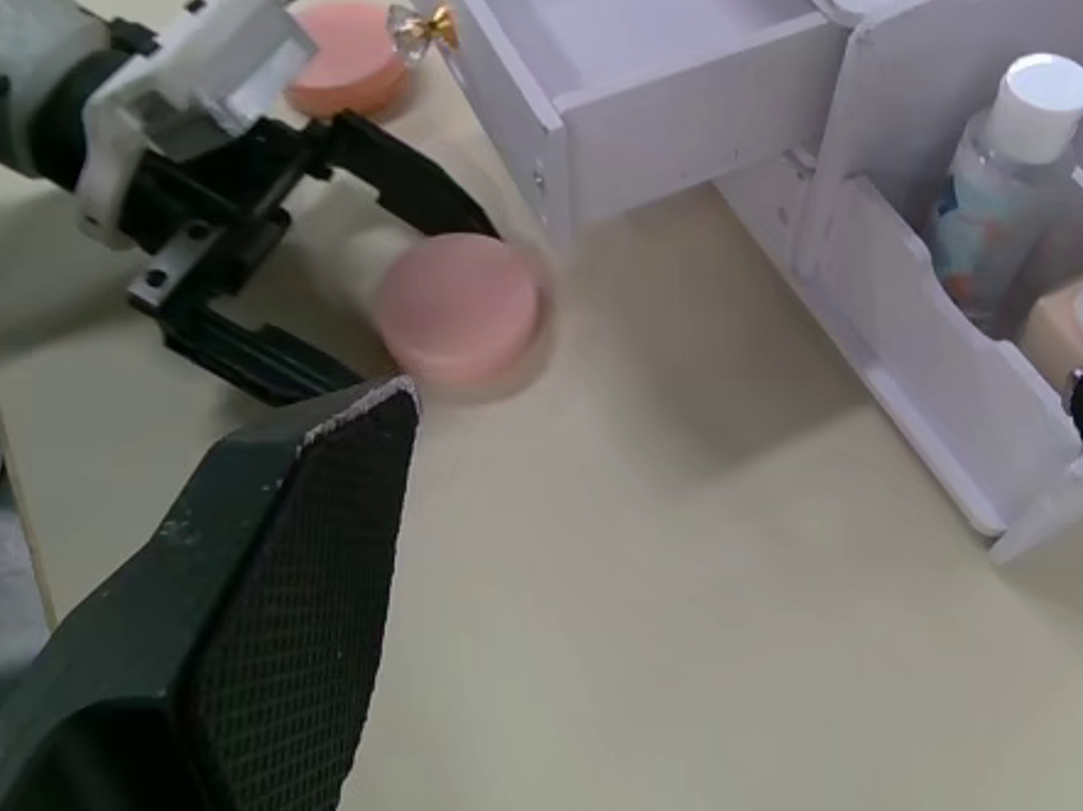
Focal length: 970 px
Question: Looking at the picture, what's the actual width of the makeup sponge seen at x=459, y=295? Use centimetres. Roughly is fine.
Answer: I'd say 5 centimeters.

Question: What's the depth to the makeup sponge seen at x=459, y=295? Use centimetres. Roughly is fine.
Answer: The makeup sponge seen at x=459, y=295 sits about 33 centimeters away.

